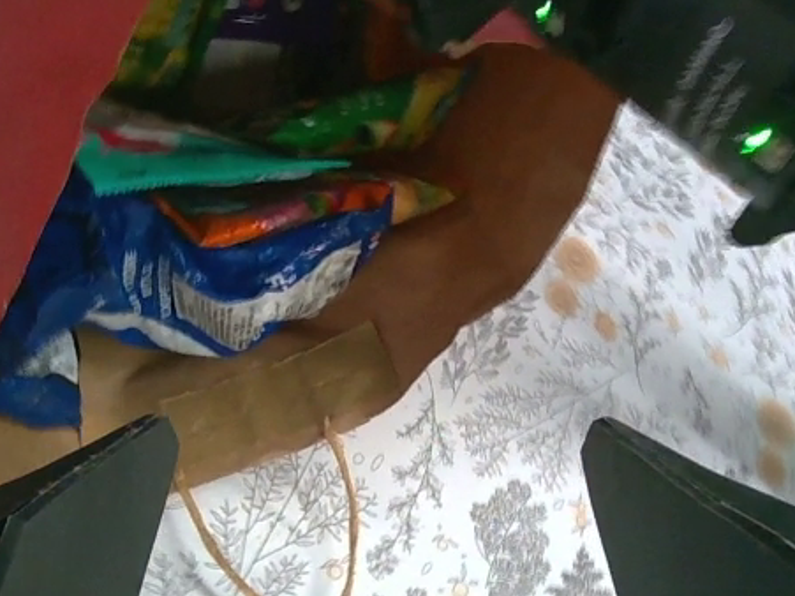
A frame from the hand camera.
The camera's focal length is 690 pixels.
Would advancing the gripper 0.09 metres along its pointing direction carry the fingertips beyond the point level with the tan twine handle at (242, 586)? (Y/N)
Y
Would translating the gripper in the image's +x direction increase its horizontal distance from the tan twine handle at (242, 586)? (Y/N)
Y
